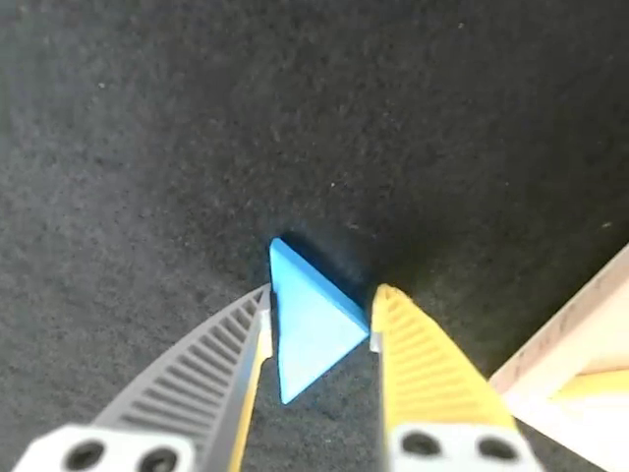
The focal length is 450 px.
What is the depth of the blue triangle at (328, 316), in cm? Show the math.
Real size ~ 2.0 cm
Endpoints: (279, 321), (362, 314)
Size in pixels = sqrt((362 - 279)**2 + (321 - 314)**2) = 83 px
Depth = focal length * real size / size in pixels = 450 * 2.0 / 83 = 10.8 cm
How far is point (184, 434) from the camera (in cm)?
7.7
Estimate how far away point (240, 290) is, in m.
0.109
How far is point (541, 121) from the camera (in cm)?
8.9
